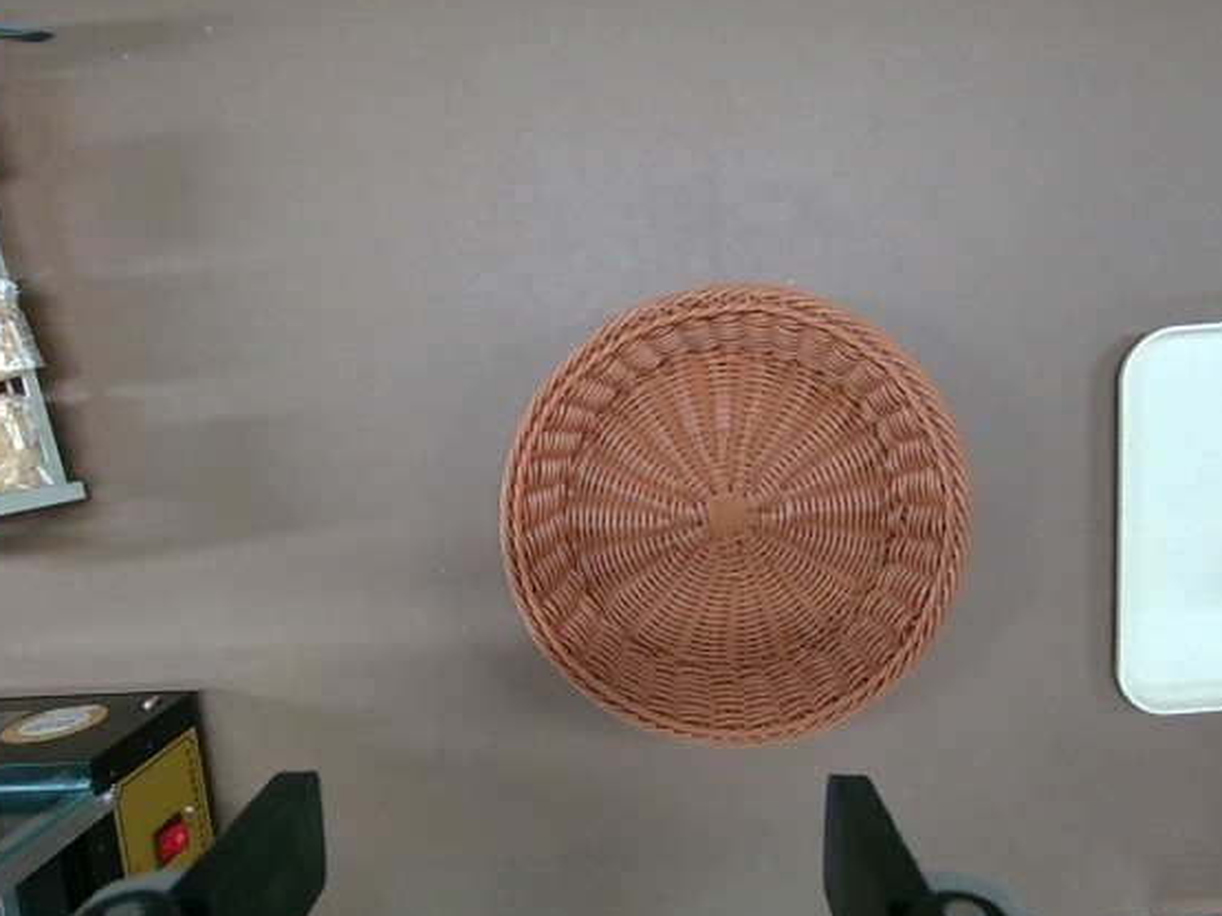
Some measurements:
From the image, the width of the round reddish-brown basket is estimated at 28.8 centimetres.
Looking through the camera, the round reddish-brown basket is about 57.3 centimetres away.
